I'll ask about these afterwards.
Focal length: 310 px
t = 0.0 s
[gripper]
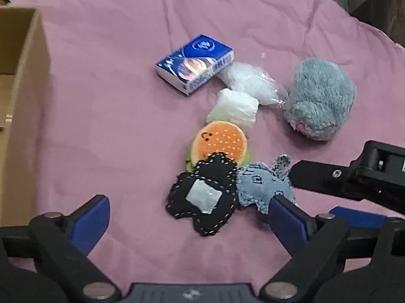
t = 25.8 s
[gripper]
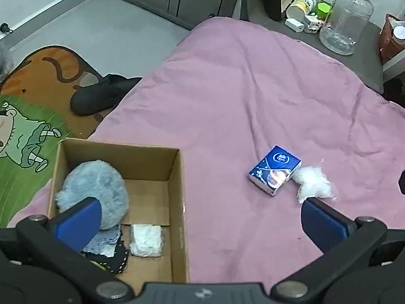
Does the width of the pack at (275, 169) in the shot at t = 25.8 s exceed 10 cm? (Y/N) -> N
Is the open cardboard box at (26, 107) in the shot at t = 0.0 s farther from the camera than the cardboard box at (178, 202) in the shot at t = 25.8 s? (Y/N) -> N
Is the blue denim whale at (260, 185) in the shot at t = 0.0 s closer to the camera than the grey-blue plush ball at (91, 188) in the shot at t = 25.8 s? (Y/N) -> Y
